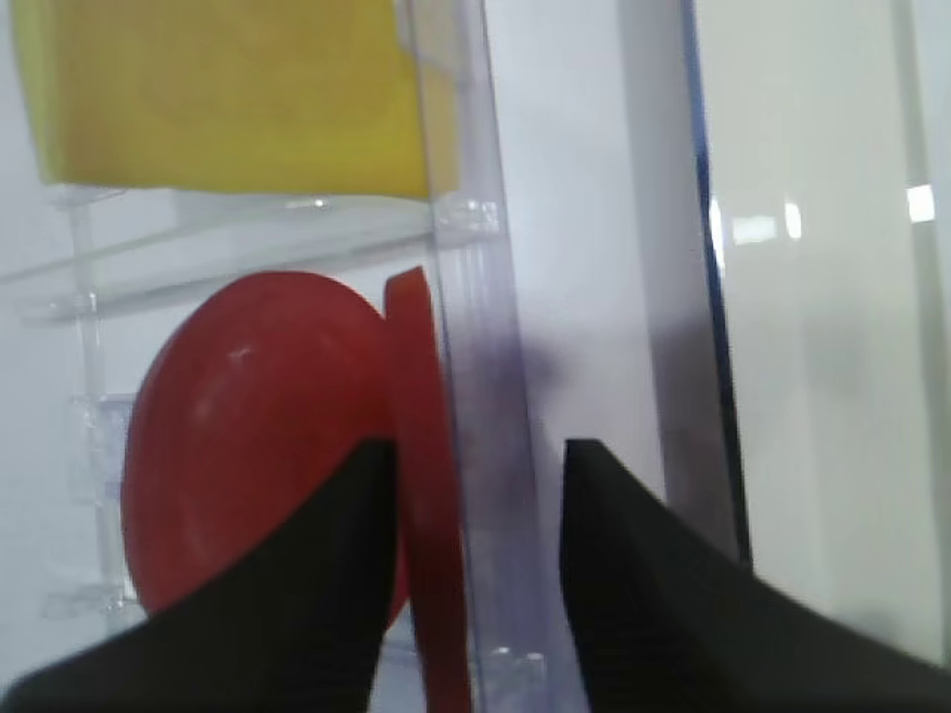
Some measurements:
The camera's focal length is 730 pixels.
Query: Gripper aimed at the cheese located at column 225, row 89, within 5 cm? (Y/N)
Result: N
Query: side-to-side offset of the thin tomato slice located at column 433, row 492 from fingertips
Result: It comes to 0.7 cm to the left.
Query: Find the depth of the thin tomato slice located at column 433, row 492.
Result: Looks like 10.2 cm.
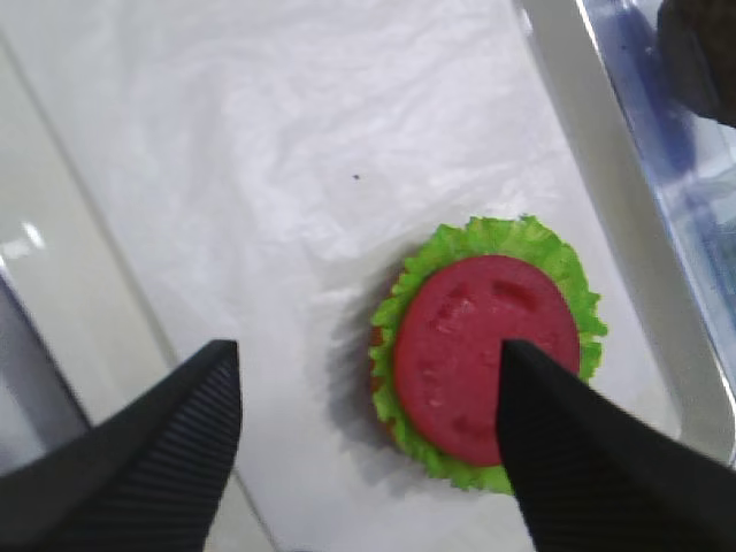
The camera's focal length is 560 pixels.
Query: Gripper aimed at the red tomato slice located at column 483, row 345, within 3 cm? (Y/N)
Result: N
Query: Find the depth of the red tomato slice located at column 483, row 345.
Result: Looks like 22.8 cm.
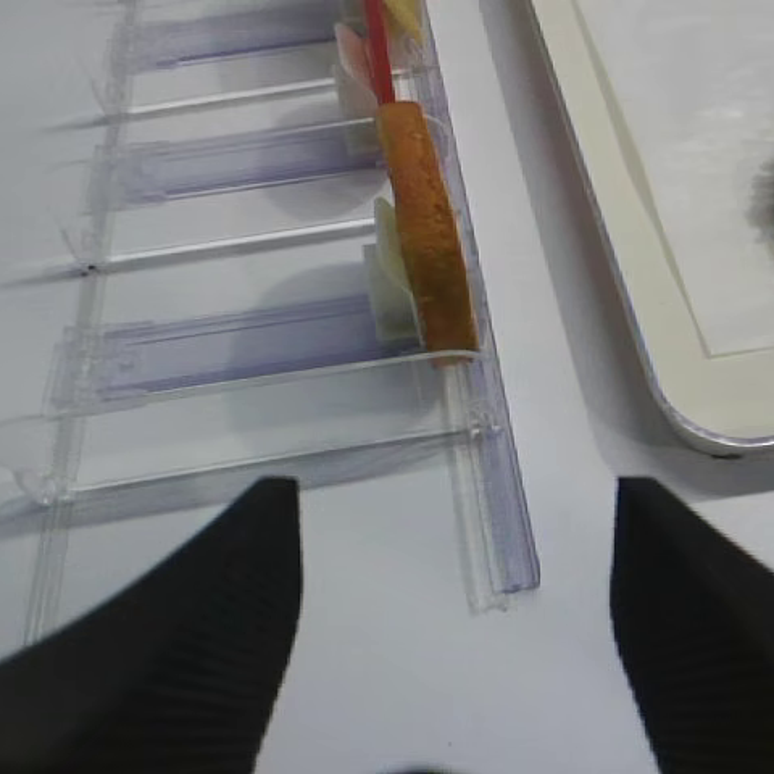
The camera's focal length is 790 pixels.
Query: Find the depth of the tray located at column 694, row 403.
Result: Looks like 30.5 cm.
